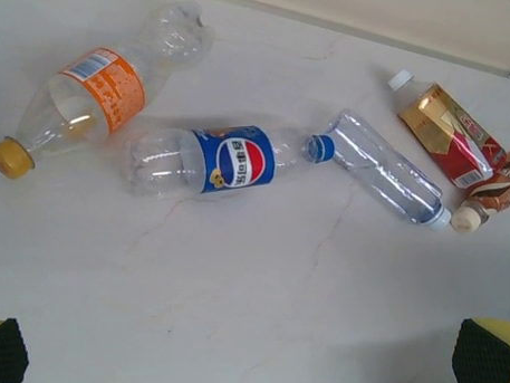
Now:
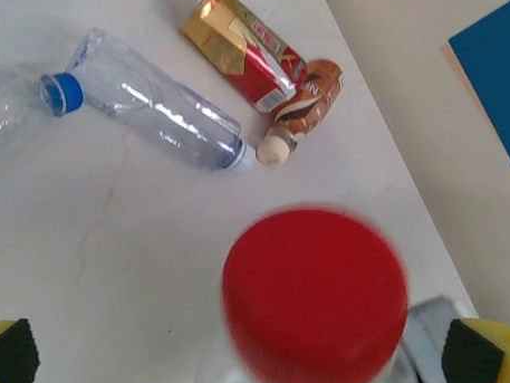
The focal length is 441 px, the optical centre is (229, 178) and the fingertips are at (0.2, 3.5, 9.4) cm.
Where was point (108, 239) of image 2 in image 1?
[333, 251]
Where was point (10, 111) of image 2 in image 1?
[293, 154]
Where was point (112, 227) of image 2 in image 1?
[336, 244]
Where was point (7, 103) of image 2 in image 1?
[292, 149]
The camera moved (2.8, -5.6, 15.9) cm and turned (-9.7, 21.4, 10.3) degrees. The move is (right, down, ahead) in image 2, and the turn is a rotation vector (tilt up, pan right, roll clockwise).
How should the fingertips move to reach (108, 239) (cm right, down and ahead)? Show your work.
Same point in image 1: (333, 251)
Lens distortion: small
Corrected for the turn = (333, 251) rotated by (9.7, -21.4, -10.3) degrees = (171, 170)
Disparity in y = 170 - 239 = -69 px
Pixels from centre = 170 - 178 = -8 px
Depth = (focal length × move down - pixels from centre × move ahead) / disparity = (441 × (-5.6) - (-8) × 15.9) / (-69) = (-2469.6 - (-127.2)) / (-69) = -2342.4 / (-69) = 33.9 cm
Right of the camera = (x - centre x) × depth / focal length = (108 - 229) × 33.9 / 441 = -9.3 cm
Down from the camera = (y - centre y) × depth / focal length = (239 - 178) × 33.9 / 441 = 4.7 cm
Offset = (right, down, depth) - fingertips = (-9.3, 4.7, 33.9) - (0.2, 3.5, 9.4) = (-9.5, 1.2, 24.5) cm
Would closing now pinch that exact spot? no
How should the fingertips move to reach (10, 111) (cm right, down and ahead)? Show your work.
Same point in image 1: (293, 154)
Lens distortion: small
Corrected for the turn = (293, 154) rotated by (9.7, -21.4, -10.3) degrees = (113, 80)
Disparity in x = 113 - 10 = 103 px
Pixels from centre = 113 - 229 = -116 px
Depth = (focal length × move right - pixels from centre × move ahead) / disparity = (441 × 2.8 - (-116) × 15.9) / 103 = (1234.8 - (-1844.4)) / 103 = 3079.2 / 103 = 29.9 cm
Right of the camera = (x - centre x) × depth / focal length = (10 - 229) × 29.9 / 441 = -14.8 cm
Down from the camera = (y - centre y) × depth / focal length = (111 - 178) × 29.9 / 441 = -4.5 cm
Offset = (right, down, depth) - fingertips = (-14.8, -4.5, 29.9) - (0.2, 3.5, 9.4) = (-15.0, -8.0, 20.5) cm
Would closing now pinch that exact spot? no
